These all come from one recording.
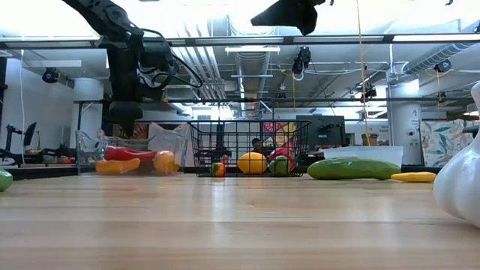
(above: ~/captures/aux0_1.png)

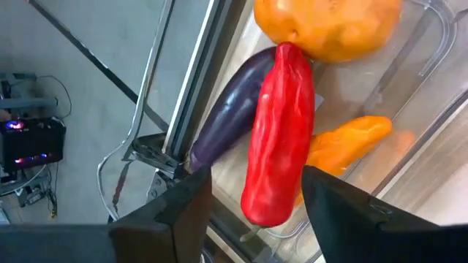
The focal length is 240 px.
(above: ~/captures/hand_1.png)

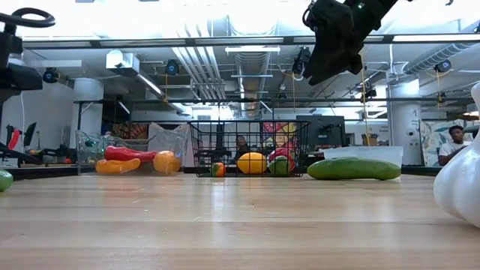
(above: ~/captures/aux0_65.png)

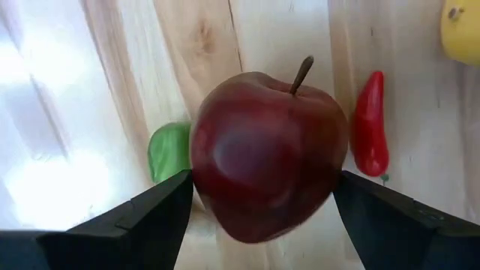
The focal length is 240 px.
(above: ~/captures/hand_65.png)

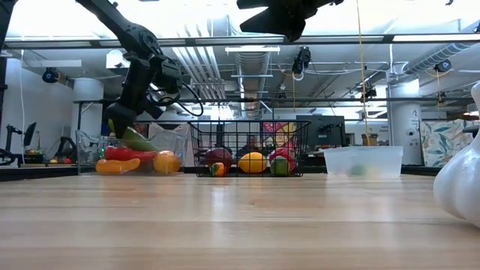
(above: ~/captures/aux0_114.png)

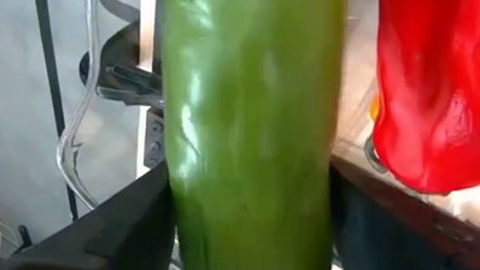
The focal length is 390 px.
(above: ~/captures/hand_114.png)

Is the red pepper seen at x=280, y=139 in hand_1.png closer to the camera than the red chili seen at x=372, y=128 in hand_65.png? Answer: no
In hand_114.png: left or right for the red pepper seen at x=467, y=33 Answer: right
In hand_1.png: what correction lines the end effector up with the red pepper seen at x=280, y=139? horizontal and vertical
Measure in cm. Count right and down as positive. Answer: (+2, +0)
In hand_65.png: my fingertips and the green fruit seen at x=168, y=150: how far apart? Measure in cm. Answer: 5
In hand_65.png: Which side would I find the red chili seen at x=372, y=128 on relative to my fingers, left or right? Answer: right
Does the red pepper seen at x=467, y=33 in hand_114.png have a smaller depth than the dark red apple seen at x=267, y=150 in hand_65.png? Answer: no
